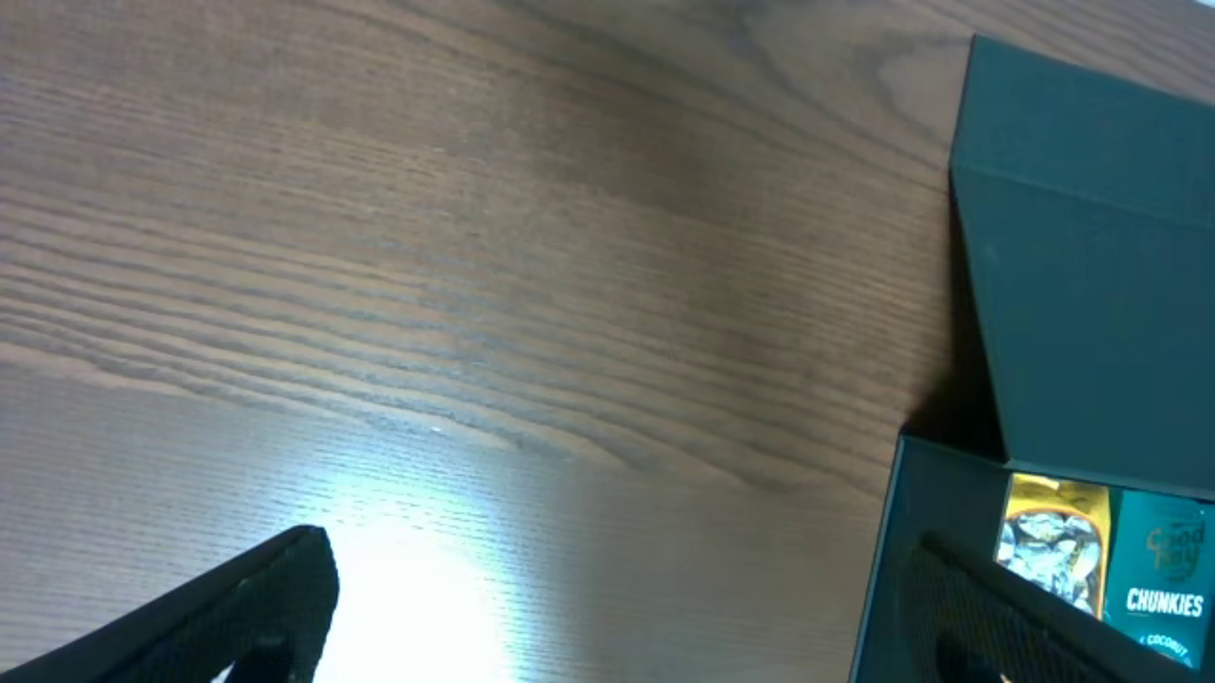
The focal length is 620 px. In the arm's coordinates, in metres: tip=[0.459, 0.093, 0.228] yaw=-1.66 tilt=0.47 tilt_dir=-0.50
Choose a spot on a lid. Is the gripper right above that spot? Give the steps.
Lid: pixel (1083, 164)
Where the gripper would land: (522, 393)
Offset right in the picture ≈ 0.346 m
Offset up in the picture ≈ 0.139 m
Picture right, in the arm's axes = (cos(yaw), sin(yaw)) = (cos(-1.66), sin(-1.66)) = (-0.089, -0.996)
Picture up, in the arm's axes = (-sin(yaw), cos(yaw)) = (0.996, -0.089)
Move = offset right * picture right + offset up * picture up = 0.346 * (-0.089, -0.996) + 0.139 * (0.996, -0.089) = (0.108, -0.357) m
New position = tip + move = (0.459, 0.093) + (0.108, -0.357) = (0.567, -0.264) m
Length of the move = sqrt(0.108^2 + (-0.357)^2) = 0.373 m
Lined up (within 0.02 m)? 0.373 >= 0.02, so no
